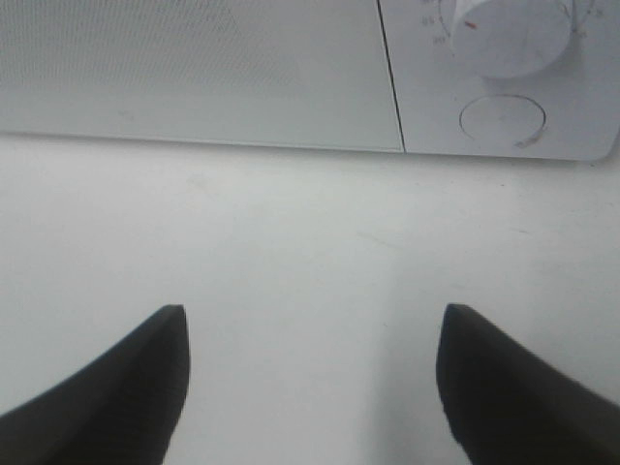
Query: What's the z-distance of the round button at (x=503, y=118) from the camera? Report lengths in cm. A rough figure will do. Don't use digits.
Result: twenty-two centimetres
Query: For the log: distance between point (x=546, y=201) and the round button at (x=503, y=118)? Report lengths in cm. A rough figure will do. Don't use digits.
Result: five centimetres
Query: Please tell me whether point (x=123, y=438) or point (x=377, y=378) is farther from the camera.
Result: point (x=377, y=378)
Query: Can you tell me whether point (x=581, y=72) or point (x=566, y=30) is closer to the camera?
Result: point (x=566, y=30)
